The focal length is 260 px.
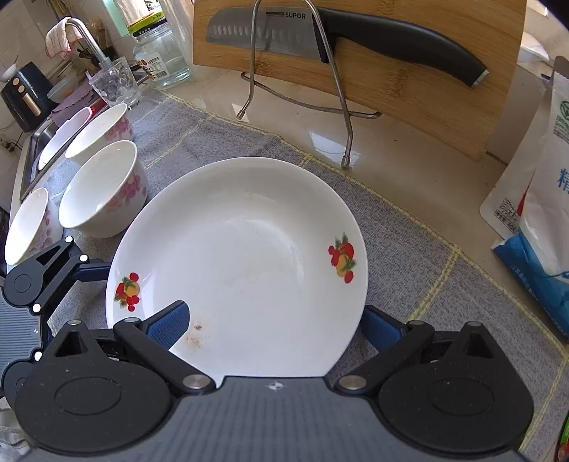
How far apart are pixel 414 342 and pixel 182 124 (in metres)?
0.346

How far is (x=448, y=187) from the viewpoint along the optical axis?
191 millimetres

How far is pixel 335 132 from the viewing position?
0.804 ft

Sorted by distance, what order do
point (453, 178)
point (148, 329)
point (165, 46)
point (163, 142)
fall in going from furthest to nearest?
point (165, 46), point (163, 142), point (453, 178), point (148, 329)

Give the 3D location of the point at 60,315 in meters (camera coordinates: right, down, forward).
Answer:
(-0.235, 0.079, 0.211)

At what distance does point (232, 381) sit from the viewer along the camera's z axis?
0.055 metres

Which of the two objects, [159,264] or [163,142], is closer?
[159,264]

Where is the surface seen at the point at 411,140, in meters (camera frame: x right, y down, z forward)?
(0.135, -0.101, 0.224)

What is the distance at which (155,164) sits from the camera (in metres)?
0.284

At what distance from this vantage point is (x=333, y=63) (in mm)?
165

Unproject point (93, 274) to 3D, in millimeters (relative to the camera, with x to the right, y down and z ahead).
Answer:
(-152, 26, 183)

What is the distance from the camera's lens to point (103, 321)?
0.198m

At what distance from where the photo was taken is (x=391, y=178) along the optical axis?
206mm

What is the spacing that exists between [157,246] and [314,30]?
0.716ft

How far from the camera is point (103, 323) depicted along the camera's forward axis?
0.197m

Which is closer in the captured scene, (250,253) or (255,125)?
(250,253)

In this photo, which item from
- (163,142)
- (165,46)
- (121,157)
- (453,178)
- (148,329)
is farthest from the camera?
(165,46)

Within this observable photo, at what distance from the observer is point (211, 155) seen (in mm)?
265

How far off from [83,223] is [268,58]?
0.231 m

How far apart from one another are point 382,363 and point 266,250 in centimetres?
13.6

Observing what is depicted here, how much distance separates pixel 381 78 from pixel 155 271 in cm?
23.0

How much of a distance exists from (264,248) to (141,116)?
1.167 feet

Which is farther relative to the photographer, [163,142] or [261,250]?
[163,142]
